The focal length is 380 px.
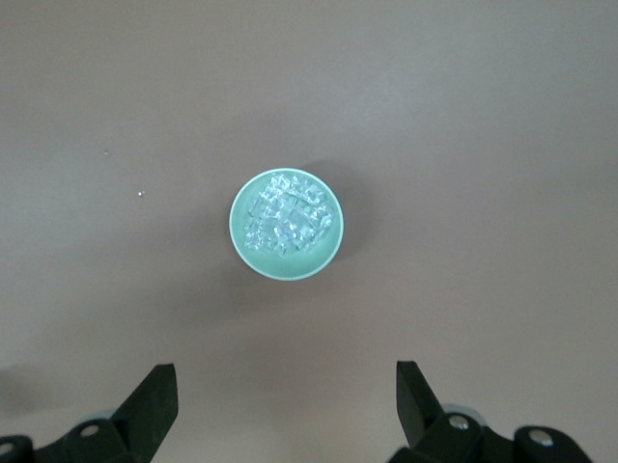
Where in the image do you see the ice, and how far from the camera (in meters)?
(286, 222), 0.458 meters

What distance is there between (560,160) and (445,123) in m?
0.150

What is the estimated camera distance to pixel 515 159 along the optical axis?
457mm

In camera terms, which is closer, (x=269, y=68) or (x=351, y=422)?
(x=269, y=68)

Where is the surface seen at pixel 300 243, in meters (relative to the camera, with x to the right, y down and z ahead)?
(-0.013, 0.013, 0.465)

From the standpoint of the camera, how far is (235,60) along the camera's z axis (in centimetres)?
44.5

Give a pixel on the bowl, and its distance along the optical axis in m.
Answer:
[331, 249], 0.444 m

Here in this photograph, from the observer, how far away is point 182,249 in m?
0.503

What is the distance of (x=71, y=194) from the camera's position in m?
0.492

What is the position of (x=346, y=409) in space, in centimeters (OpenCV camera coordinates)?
(5.2, 26.1, 54.9)

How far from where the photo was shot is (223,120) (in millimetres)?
462

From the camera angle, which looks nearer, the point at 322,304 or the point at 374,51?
the point at 374,51

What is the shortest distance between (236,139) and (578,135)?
41.8cm

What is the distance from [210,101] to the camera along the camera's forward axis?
0.458 m

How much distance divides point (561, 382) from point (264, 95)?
1.852ft

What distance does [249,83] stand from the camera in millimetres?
451

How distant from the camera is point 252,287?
511 millimetres

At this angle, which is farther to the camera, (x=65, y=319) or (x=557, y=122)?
(x=65, y=319)

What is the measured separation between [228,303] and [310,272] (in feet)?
0.474
